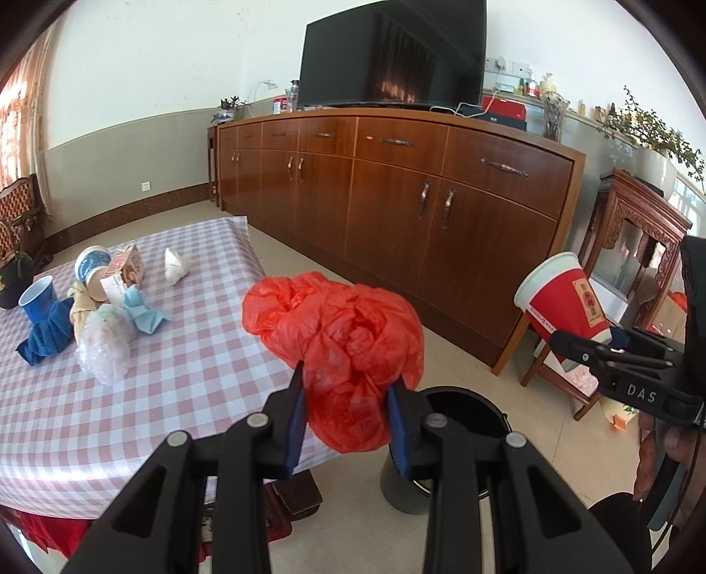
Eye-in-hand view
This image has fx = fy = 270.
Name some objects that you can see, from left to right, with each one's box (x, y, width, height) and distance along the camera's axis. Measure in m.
1. small cardboard box: [101, 245, 43, 61], 0.273 m
2. light blue cloth: [123, 285, 43, 50], 0.238 m
3. green potted plant: [212, 95, 33, 29], 1.824 m
4. wooden cabinet: [217, 137, 21, 69], 1.765 m
5. wooden cabinet: [236, 149, 25, 68], 1.514 m
6. wooden cabinet: [261, 150, 36, 81], 1.380 m
7. wooden cabinet: [295, 152, 58, 105], 1.112 m
8. wooden cabinet: [345, 160, 94, 133], 0.925 m
9. black trash can: [380, 386, 131, 129], 0.473 m
10. wooden cabinet: [420, 180, 136, 167], 0.726 m

